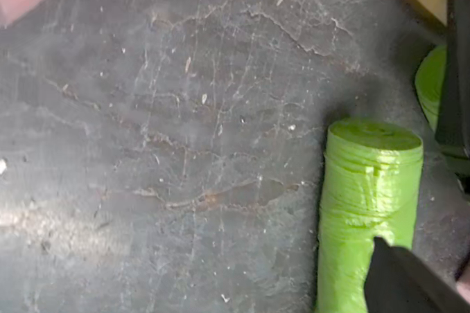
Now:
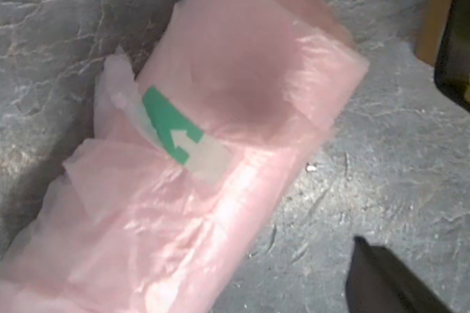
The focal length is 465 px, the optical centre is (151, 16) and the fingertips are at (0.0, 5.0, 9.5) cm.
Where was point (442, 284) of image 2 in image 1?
[237, 70]
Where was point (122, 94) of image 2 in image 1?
out of view
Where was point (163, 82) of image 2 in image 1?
out of view
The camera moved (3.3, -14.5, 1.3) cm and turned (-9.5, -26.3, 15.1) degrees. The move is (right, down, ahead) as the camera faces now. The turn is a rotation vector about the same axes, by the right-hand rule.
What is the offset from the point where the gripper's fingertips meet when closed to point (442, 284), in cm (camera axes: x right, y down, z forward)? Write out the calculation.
In image 1: (237, 70)
Lens distortion: small
Without the rotation = (237, 70) rotated by (9.5, 26.3, -15.1) degrees = (499, -67)
Disparity in y = -67 - 284 = -351 px
Pixels from centre = -67 - 16 = -83 px
Depth = (focal length × move down - pixels from centre × move ahead) / disparity = (465 × (-14.5) - (-83) × 1.3) / (-351) = (-6742.5 - (-107.9)) / (-351) = -6634.6 / (-351) = 18.9 cm
Right of the camera ≈ 11.9 cm
Down from the camera ≈ 10.3 cm
From the fingertips = (right, down, depth) - fingertips = (11.9, 10.3, 18.9) - (0.0, 5.0, 9.5) = (11.9, 5.3, 9.4) cm
Would closing now pinch that exact spot? no
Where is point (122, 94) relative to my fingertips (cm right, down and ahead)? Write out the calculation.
In image 1: out of view, so can't triangulate
Estimated depth ≈ 13.0 cm
Right of the camera = (x - centre x) × depth / focal length = (122 - 151) × 13.0 / 465 = -0.8 cm
Down from the camera = (y - centre y) × depth / focal length = (94 - 16) × 13.0 / 465 = 2.2 cm
From the fingertips = (right, down, depth) - fingertips = (-0.8, 2.2, 13.0) - (0.0, 5.0, 9.5) = (-0.8, -2.8, 3.5) cm
Would closing now pinch that exact spot? no
